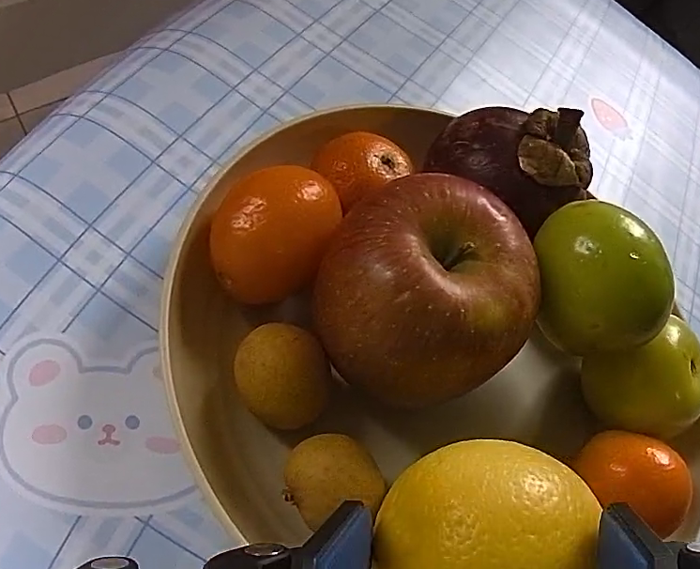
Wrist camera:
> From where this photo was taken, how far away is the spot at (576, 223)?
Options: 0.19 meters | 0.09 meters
0.19 meters
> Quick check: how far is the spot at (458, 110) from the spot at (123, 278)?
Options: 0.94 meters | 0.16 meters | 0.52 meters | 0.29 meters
0.16 meters
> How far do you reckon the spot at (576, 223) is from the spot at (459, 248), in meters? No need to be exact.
0.04 meters.
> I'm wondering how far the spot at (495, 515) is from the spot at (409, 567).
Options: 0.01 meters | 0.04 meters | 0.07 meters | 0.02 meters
0.02 meters
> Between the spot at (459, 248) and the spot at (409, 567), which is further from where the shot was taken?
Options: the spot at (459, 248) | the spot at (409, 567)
the spot at (459, 248)
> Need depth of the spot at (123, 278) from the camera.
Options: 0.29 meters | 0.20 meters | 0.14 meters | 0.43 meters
0.20 meters
